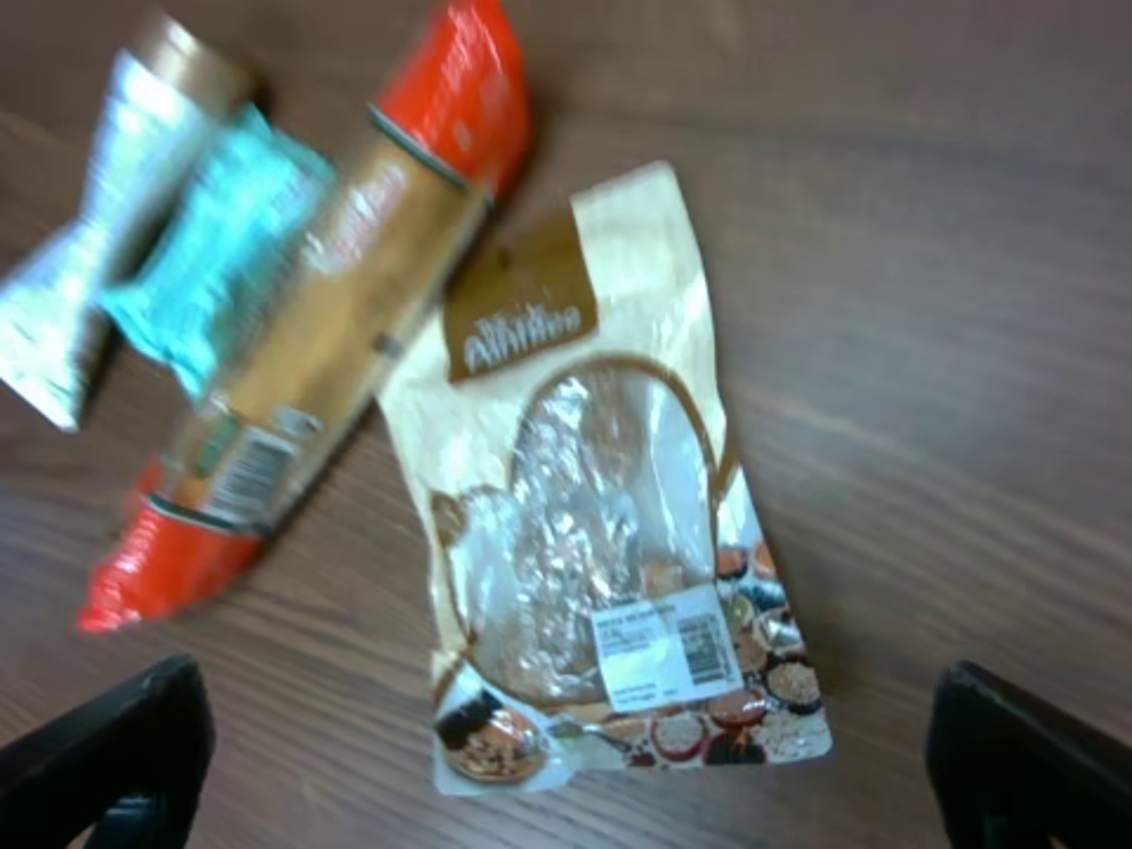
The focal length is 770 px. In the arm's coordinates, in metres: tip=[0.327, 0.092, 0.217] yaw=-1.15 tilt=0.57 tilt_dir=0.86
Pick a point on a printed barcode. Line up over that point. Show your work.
Printed barcode: pixel (696, 628)
Where the gripper would land: (710, 555)
Error right in the image ≈ -0.005 m
Error up in the image ≈ -0.026 m
Image right, in the arm's axes = (cos(yaw), sin(yaw)) = (cos(-1.15), sin(-1.15)) = (0.408, -0.913)
Image up, in the arm's axes = (-sin(yaw), cos(yaw)) = (0.913, 0.408)
Move = error right × image right + error up × image up = -0.005 × (0.408, -0.913) + (-0.026) × (0.913, 0.408) = (-0.026, -0.006) m
Goal = tip + move = (0.327, 0.092) + (-0.026, -0.006) = (0.301, 0.086) m
Length of the move = √((-0.026)² + (-0.006)²) = 0.027 m
Lined up already (within 0.02 m)? 0.027 ≥ 0.02, so no
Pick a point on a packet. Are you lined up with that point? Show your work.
Packet: pixel (623, 661)
Where the gripper would land: (710, 555)
Error right in the image ≈ -0.031 m
Error up in the image ≈ -0.039 m
Image right, in the arm's axes = (cos(yaw), sin(yaw)) = (cos(-1.15), sin(-1.15)) = (0.408, -0.913)
Image up, in the arm's axes = (-sin(yaw), cos(yaw)) = (0.913, 0.408)
Move = error right × image right + error up × image up = -0.031 × (0.408, -0.913) + (-0.039) × (0.913, 0.408) = (-0.048, 0.012) m
Goal = tip + move = (0.327, 0.092) + (-0.048, 0.012) = (0.279, 0.104) m
Length of the move = √((-0.048)² + 0.012²) = 0.049 m
Lined up (within 0.02 m)? 0.049 ≥ 0.02, so no
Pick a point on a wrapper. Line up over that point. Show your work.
Wrapper: pixel (31, 328)
Where the gripper would land: (710, 555)
Error right in the image ≈ -0.348 m
Error up in the image ≈ 0.106 m
Image right, in the arm's axes = (cos(yaw), sin(yaw)) = (cos(-1.15), sin(-1.15)) = (0.408, -0.913)
Image up, in the arm's axes = (-sin(yaw), cos(yaw)) = (0.913, 0.408)
Move = error right × image right + error up × image up = -0.348 × (0.408, -0.913) + 0.106 × (0.913, 0.408) = (-0.045, 0.361) m
Goal = tip + move = (0.327, 0.092) + (-0.045, 0.361) = (0.282, 0.453) m
Length of the move = √((-0.045)² + 0.361²) = 0.364 m
Lined up already (within 0.02 m)? 0.364 ≥ 0.02, so no
